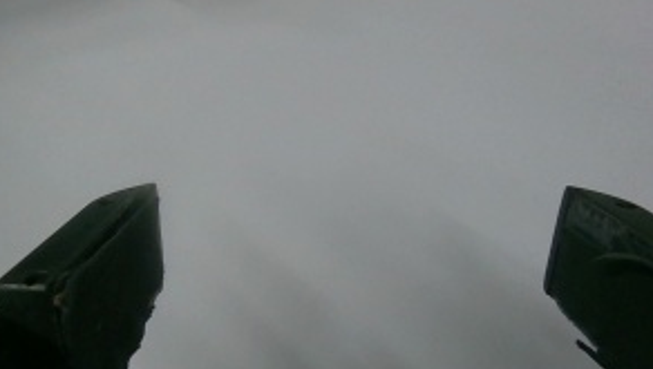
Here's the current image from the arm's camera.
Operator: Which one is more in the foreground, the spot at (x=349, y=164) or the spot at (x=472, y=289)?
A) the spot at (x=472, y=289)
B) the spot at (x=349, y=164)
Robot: A
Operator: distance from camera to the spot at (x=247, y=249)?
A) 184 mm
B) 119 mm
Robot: A
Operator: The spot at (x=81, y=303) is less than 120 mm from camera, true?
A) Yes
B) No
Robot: A
